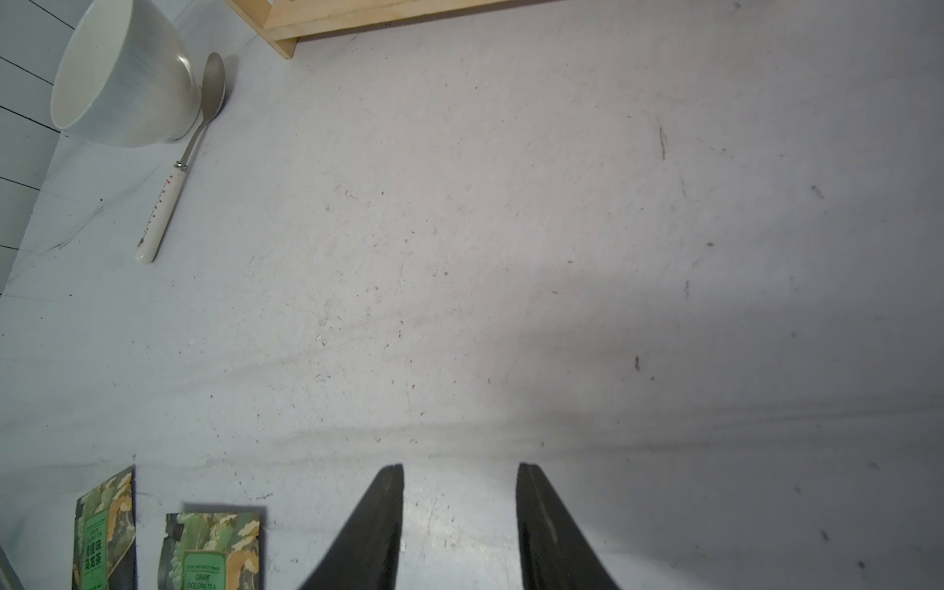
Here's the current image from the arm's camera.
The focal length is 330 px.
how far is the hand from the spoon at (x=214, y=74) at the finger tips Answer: about 36.7 cm
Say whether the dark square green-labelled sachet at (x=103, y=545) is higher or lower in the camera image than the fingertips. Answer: lower
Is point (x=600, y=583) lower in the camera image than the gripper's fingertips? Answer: yes
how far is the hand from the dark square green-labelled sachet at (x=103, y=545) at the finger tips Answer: about 30.6 cm
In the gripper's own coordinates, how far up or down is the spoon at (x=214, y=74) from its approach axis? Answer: 12.0 cm up
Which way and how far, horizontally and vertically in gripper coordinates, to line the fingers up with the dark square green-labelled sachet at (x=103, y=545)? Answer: 25.1 cm to the left and 16.1 cm down
